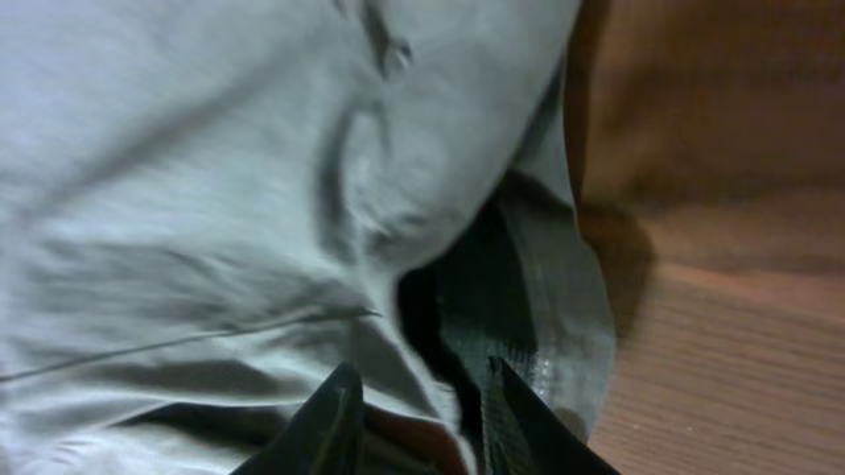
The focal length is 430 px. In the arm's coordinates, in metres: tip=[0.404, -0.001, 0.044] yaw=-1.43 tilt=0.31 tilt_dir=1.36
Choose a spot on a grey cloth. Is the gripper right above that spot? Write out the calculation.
Grey cloth: at (262, 147)
Where the gripper would land: (463, 295)
Offset right in the image ≈ -0.074 m
Offset up in the image ≈ 0.045 m
Image right, in the arm's axes = (cos(yaw), sin(yaw)) = (cos(-1.43), sin(-1.43)) = (0.140, -0.990)
Image up, in the arm's axes = (-sin(yaw), cos(yaw)) = (0.990, 0.140)
Move = offset right × image right + offset up × image up = -0.074 × (0.140, -0.990) + 0.045 × (0.990, 0.140) = (0.034, 0.080) m
Target = tip + move = (0.404, -0.001) + (0.034, 0.080) = (0.438, 0.079) m
Length of the move = √(0.034² + 0.080²) = 0.087 m
Lined up (within 0.02 m)? 0.087 ≥ 0.02, so no
